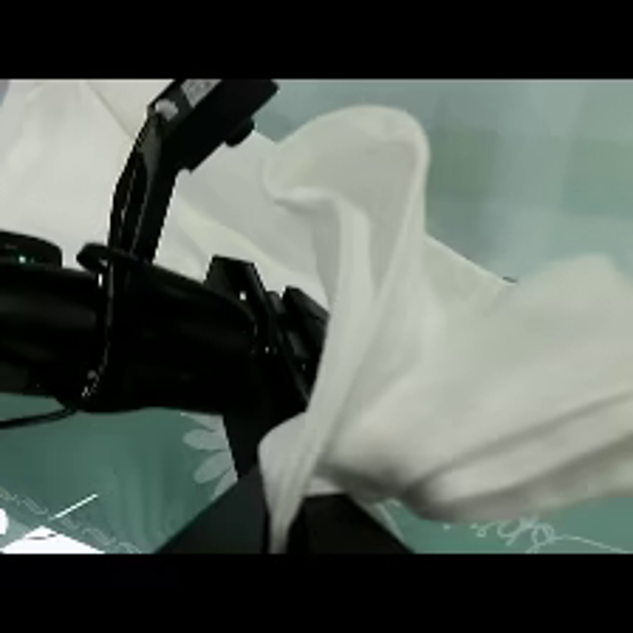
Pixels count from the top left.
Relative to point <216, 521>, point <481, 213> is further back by 23.7 cm.
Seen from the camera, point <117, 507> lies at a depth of 50.6 cm.
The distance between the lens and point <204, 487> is 47.2 cm.
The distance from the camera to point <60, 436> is 52.5 cm.
